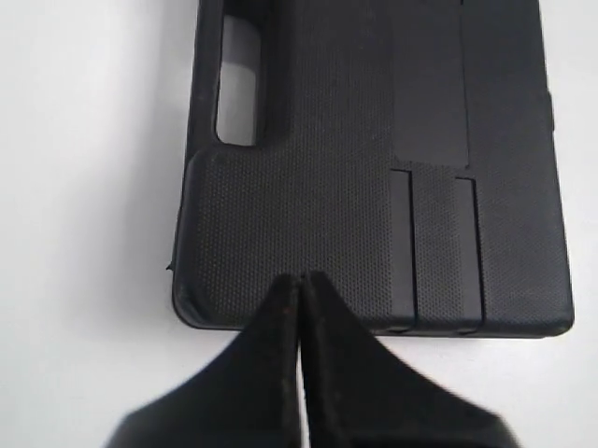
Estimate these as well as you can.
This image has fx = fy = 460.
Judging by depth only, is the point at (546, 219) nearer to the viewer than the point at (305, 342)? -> No
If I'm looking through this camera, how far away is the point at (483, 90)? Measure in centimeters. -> 27.7
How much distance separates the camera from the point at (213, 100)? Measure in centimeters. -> 24.0
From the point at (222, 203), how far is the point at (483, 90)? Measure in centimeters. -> 17.3
